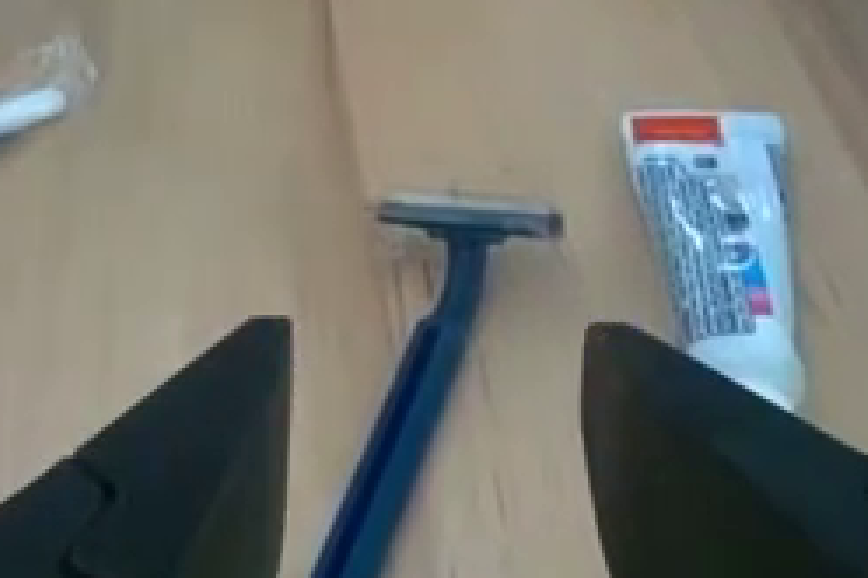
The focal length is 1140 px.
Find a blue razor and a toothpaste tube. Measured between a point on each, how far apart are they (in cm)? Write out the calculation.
Blue razor: pixel (414, 411), depth ≈ 23.2 cm
Toothpaste tube: pixel (712, 246), depth ≈ 23.2 cm
Offset in the image plane ≈ 6.9 cm
Depth offset = 23.2 − 23.2 = 0.0 cm
Distance = √(offset in the image plane² + depth offset²) = √(6.9² + 0.0²) = 6.9 cm
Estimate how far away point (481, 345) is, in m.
0.244
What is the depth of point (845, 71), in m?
0.280
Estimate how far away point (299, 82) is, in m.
0.307
